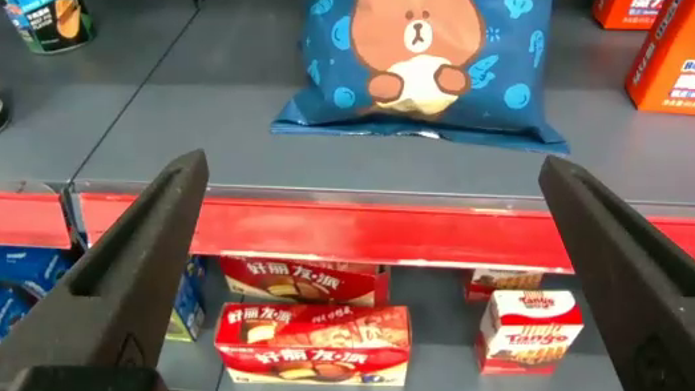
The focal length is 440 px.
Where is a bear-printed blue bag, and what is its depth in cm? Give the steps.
Location: (425, 31)
Edge pixels: (302, 46), (545, 46)
Size in the image = 545 - 302 = 243 px
Real size ≈ 15.7 cm
Distance = focal length × real size / size in the image = 440 × 15.7 / 243 = 28.4 cm
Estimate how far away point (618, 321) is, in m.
0.088
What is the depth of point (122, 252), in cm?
8.5
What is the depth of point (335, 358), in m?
0.534
